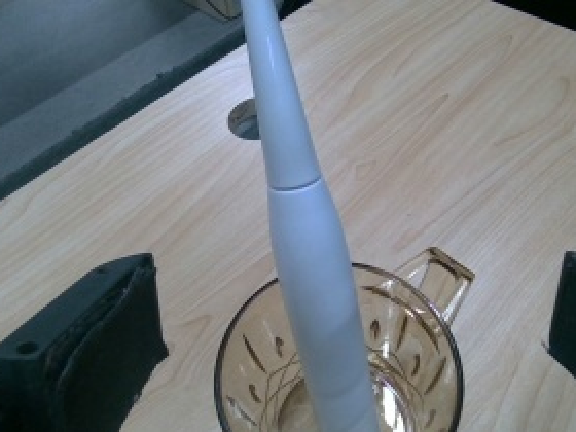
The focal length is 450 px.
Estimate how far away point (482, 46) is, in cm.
37.8
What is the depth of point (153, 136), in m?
0.349
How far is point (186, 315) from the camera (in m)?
0.264
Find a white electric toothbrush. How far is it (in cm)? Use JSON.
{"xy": [311, 252], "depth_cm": 12.5}
